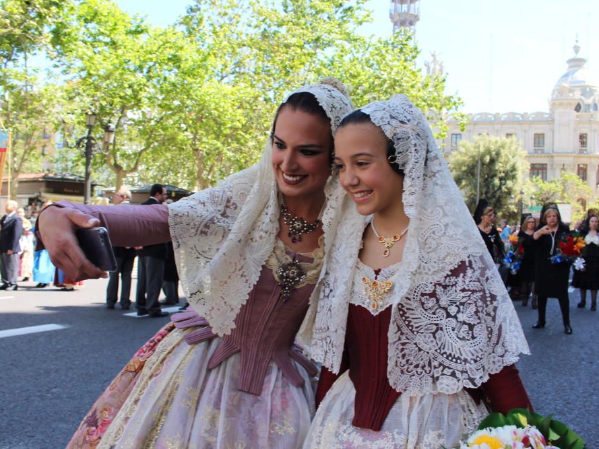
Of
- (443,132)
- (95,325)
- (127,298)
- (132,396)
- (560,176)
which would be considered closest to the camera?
(132,396)

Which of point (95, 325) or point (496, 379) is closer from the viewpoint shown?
point (496, 379)

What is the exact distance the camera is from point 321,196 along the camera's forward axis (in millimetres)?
2277

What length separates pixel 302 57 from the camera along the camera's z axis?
25953 millimetres

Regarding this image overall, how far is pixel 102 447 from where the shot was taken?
2.06 meters

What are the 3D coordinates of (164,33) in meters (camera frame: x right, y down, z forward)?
(-4.96, -7.05, 22.72)

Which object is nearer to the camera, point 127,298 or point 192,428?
point 192,428

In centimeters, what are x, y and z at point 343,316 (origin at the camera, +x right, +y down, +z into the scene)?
(14, 28, 191)

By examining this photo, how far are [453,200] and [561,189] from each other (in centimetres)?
6351

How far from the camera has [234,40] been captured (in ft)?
86.7

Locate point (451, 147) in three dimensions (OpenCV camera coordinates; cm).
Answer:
(1845, -931, 7464)

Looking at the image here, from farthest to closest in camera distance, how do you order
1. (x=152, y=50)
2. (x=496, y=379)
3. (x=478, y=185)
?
(x=478, y=185) > (x=152, y=50) > (x=496, y=379)

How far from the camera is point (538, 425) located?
156cm

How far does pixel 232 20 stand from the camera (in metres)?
26.8

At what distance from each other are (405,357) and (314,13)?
89.9ft

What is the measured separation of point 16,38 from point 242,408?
19.3 meters

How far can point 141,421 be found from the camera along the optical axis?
2.02 meters

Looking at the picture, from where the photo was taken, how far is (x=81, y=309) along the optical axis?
929cm

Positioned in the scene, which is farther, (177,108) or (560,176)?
(560,176)

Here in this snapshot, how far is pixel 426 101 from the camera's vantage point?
27141 millimetres

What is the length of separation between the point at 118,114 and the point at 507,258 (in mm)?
16052

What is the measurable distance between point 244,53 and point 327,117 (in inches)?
1002

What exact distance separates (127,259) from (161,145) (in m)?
16.6
